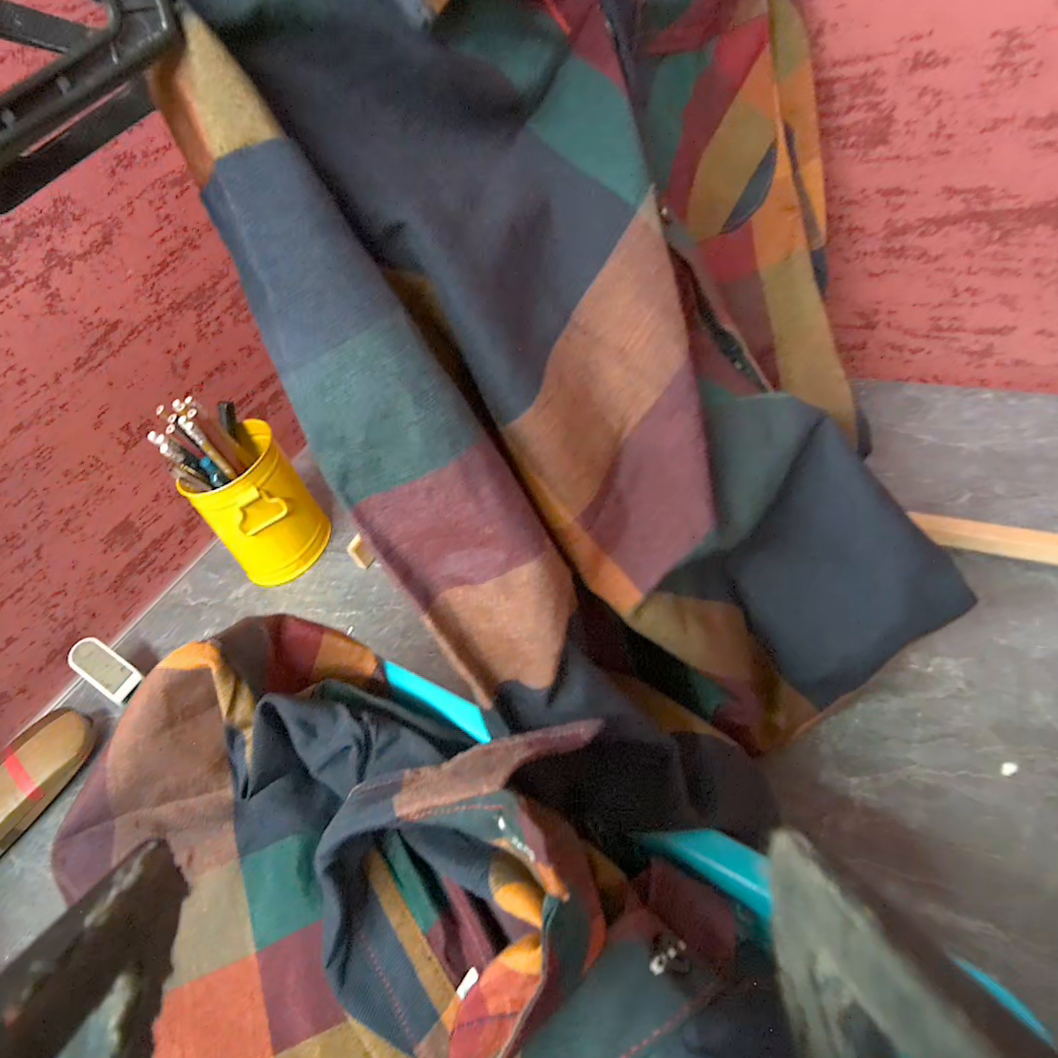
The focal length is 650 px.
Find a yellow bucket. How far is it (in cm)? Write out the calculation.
Location: (263, 514)
Endpoints: (220, 539), (299, 476)
Apparent size = √((299 - 220)² + (539 - 476)²) = 101 px
Physical size ≈ 8.5 cm
Distance from the camera = focal length × physical size / apparent size = 650 × 8.5 / 101 = 54.7 cm
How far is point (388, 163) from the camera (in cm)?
21.3
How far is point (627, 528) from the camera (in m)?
0.27
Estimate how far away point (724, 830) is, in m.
0.27
